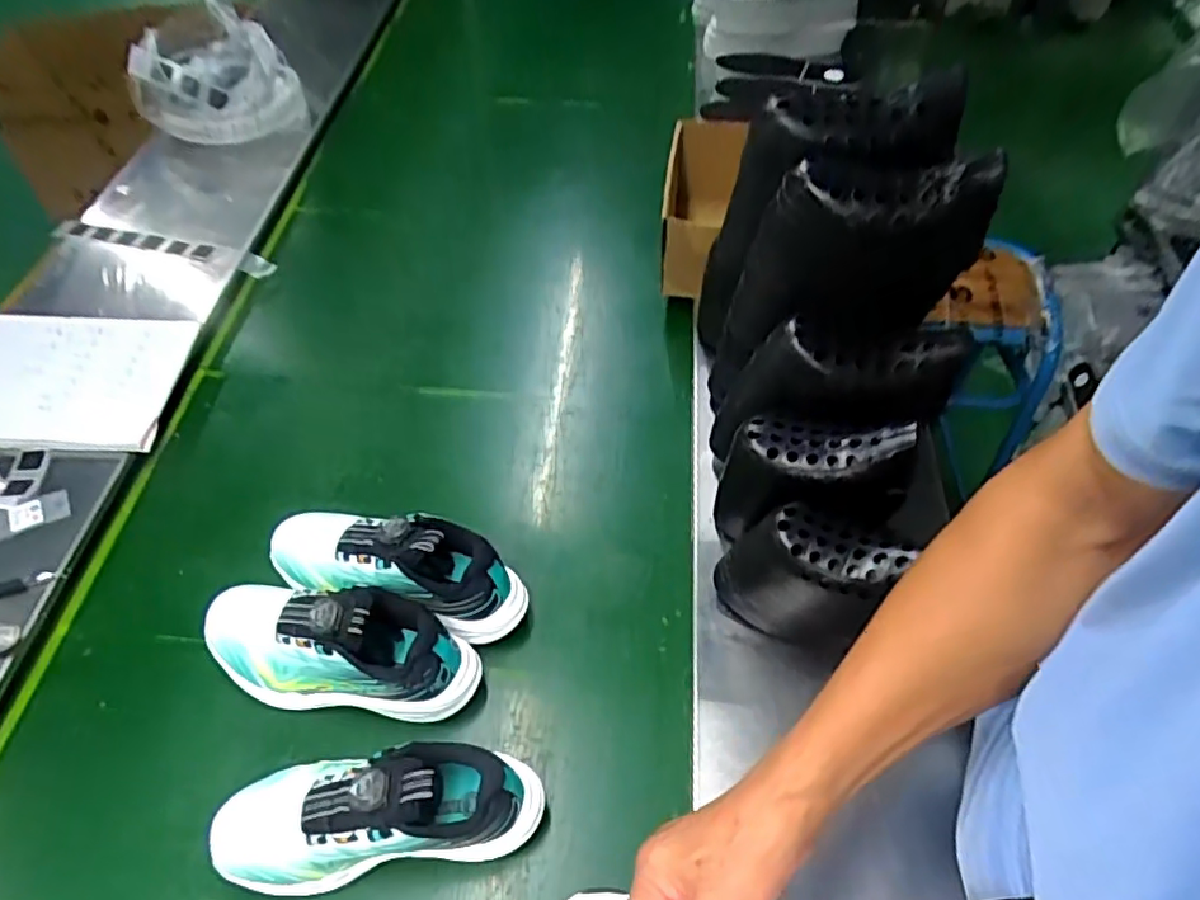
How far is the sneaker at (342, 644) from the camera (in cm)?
58.5
